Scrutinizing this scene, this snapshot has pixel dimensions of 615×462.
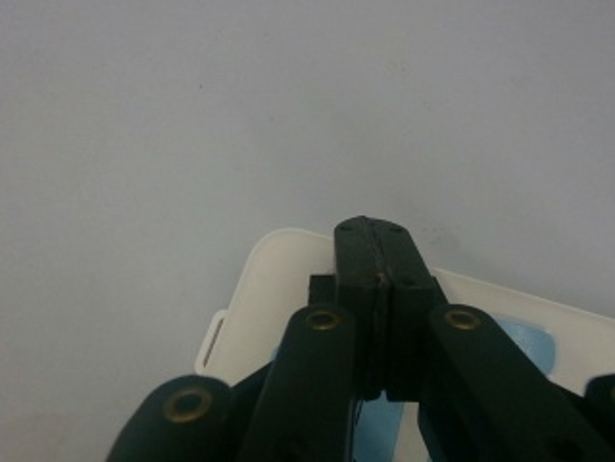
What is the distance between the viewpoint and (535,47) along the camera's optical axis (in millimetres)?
170

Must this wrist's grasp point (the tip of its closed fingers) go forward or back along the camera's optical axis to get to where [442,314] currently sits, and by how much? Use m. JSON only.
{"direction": "back", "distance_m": 0.041}

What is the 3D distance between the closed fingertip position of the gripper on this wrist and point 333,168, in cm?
5.0

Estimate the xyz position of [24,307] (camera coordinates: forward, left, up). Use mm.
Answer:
(138, 91, -24)

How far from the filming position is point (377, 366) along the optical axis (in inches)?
3.07

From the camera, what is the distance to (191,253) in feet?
0.468

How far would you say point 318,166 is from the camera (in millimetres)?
153

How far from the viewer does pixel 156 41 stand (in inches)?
6.94

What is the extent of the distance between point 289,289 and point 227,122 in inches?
3.24

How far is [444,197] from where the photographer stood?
0.482 ft

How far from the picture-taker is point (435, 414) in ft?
0.222

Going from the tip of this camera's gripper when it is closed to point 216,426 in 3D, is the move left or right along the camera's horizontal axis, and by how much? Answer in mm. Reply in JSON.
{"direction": "left", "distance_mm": 26}

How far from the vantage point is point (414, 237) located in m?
0.142

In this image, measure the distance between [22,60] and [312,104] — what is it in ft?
0.394

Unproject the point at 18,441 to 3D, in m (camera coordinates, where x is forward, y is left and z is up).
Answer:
(0.124, 0.083, -0.061)

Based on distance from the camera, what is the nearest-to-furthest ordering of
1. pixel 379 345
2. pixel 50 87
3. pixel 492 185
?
pixel 379 345 → pixel 492 185 → pixel 50 87

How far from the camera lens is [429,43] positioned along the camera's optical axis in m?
0.172

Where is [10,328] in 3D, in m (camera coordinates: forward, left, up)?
(0.136, 0.093, -0.031)

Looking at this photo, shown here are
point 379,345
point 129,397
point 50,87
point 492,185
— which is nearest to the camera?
point 379,345

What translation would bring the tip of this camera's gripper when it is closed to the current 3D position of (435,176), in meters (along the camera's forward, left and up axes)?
(0.038, -0.032, 0.026)

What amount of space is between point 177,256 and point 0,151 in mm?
81

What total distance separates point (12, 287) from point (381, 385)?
0.127 meters

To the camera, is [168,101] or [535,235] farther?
[168,101]

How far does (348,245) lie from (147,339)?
79 millimetres

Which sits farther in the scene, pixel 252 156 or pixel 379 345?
pixel 252 156

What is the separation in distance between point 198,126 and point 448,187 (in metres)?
0.096

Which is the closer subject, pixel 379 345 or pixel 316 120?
pixel 379 345
